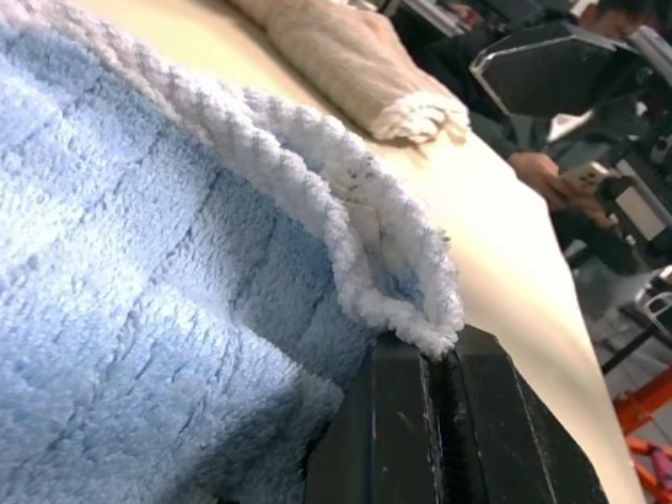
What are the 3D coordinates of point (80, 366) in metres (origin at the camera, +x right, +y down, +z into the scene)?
(-0.030, 0.013, 0.067)

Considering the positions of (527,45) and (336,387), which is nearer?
(336,387)

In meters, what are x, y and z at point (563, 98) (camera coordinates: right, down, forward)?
(0.074, -0.050, 0.183)

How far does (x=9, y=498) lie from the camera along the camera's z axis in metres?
0.06

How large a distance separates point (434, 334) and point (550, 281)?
1.248 feet

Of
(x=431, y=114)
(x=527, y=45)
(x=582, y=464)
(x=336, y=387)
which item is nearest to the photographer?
(x=582, y=464)

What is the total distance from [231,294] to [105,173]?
0.03 metres

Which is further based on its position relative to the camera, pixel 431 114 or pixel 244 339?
pixel 431 114

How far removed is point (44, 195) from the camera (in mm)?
82

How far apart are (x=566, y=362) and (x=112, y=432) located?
0.31 m

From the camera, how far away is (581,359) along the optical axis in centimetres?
34.3

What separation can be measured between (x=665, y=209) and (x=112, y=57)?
162 millimetres

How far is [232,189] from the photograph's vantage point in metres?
0.10

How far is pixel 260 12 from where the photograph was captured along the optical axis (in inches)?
16.42

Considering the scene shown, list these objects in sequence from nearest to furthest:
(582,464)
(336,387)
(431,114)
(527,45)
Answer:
(582,464), (336,387), (527,45), (431,114)

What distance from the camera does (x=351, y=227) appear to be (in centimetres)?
9.7

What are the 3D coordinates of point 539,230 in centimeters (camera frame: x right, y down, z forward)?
(20.8, -2.2, 57.6)

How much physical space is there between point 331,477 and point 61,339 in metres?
0.04

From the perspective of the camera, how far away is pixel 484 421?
0.06m

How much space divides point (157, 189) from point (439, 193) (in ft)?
1.16

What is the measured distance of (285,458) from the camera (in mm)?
77

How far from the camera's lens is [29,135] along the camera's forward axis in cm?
8.7

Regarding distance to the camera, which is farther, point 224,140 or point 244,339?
point 224,140
